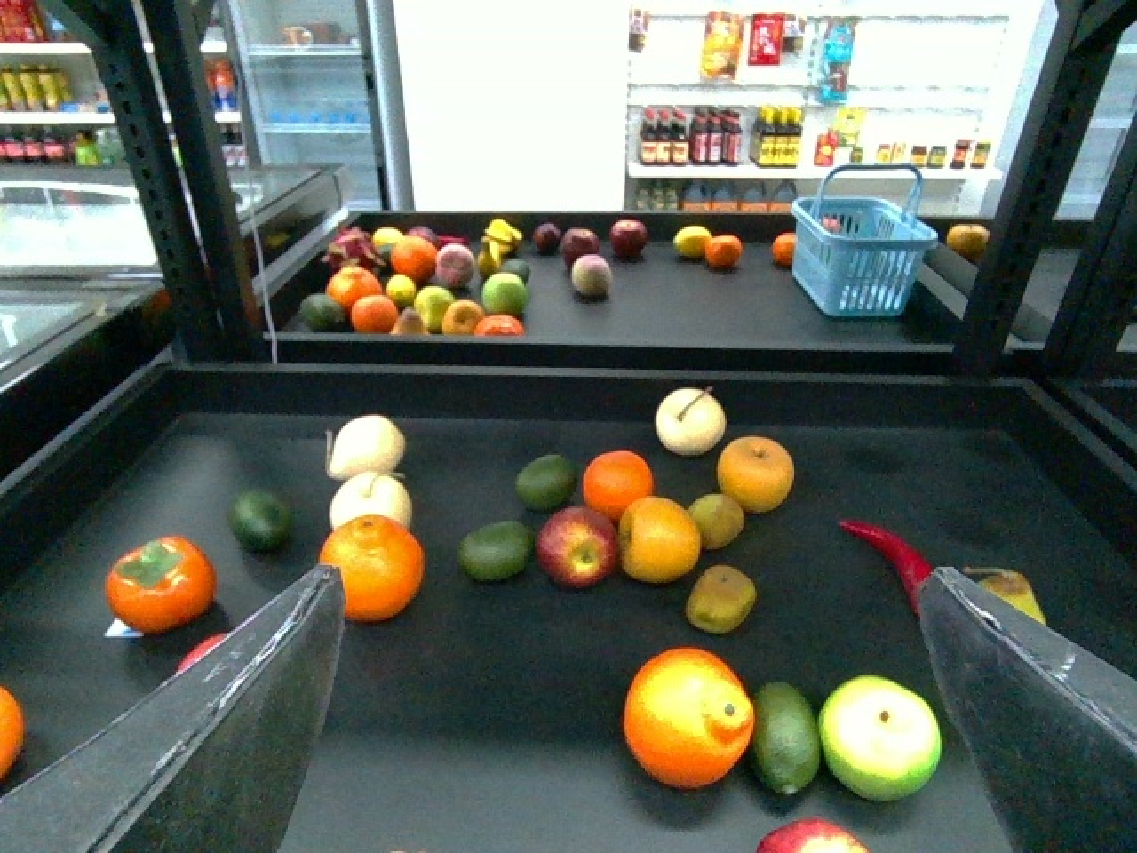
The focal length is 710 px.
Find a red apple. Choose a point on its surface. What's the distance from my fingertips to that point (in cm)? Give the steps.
Where the fingertips would meet: pixel (624, 594), depth: about 10.0 cm
Red apple: pixel (578, 541), depth: about 69.7 cm
Ahead = object depth - fingertip depth = 69.7 - 10.0 = 59.7 cm
Right of the fingertips: about 0.1 cm
Down from the fingertips: about 8.2 cm
Total distance = sqrt(ahead^2 + right^2 + down^2) = sqrt(59.7^2 + 0.1^2 + 8.2^2) = 60.3 cm
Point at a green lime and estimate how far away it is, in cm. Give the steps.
Pixel: (787, 741)
Edge pixels: (785, 683), (785, 793)
Size in pixels = 793 - 683 = 110 px
Real size: about 8.1 cm
Distance = focal length * real size / size in pixels = 710 * 8.1 / 110 = 52.3 cm
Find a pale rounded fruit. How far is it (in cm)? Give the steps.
Pixel: (755, 466)
Edge pixels: (716, 474), (793, 474)
Size in pixels = 793 - 716 = 77 px
Real size: about 8.6 cm
Distance = focal length * real size / size in pixels = 710 * 8.6 / 77 = 79.3 cm
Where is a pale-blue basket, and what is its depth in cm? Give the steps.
Pixel: (858, 271)
Edge pixels: (796, 241), (937, 241)
Size in pixels = 937 - 796 = 141 px
Real size: about 28.2 cm
Distance = focal length * real size / size in pixels = 710 * 28.2 / 141 = 142.0 cm
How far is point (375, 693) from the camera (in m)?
0.604
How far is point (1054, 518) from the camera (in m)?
0.807
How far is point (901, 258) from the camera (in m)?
1.319
